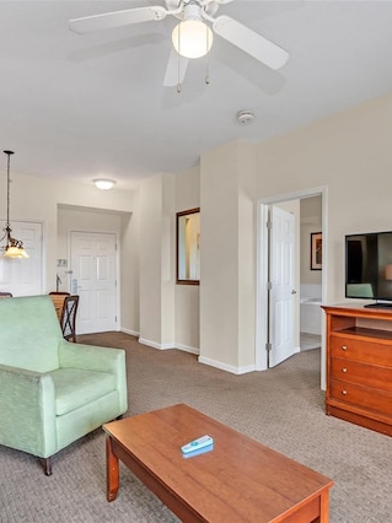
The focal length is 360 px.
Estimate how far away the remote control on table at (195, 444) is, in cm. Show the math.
Edges: (181, 447), (213, 441)
Actual size ≈ 15.0 cm
Apparent size = sqrt((213 - 181)^2 + (447 - 441)^2) = 33 px
Depth = focal length * actual size / apparent size = 360 * 15.0 / 33 = 163.6 cm
